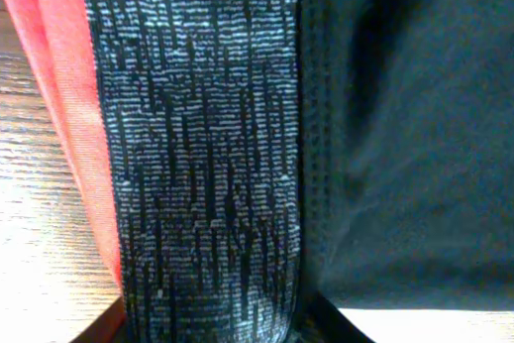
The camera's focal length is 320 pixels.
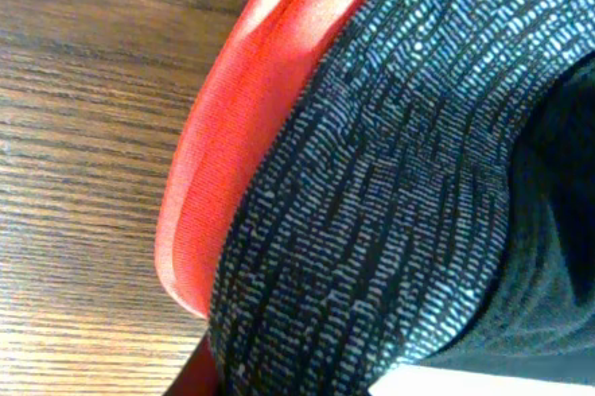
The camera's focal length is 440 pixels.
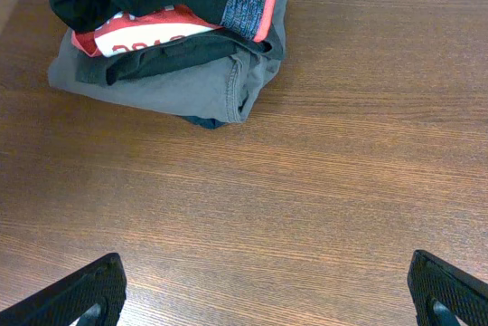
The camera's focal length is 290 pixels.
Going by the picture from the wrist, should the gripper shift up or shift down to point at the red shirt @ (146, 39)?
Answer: up
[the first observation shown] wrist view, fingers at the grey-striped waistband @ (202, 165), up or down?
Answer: up
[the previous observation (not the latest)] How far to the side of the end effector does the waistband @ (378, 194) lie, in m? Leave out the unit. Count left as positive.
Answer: -0.019
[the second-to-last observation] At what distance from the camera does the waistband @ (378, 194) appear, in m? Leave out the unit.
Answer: 0.072
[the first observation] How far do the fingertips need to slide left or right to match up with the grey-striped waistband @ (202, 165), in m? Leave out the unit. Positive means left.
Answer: 0.003
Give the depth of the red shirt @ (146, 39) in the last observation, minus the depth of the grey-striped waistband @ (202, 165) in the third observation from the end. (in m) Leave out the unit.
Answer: 0.232
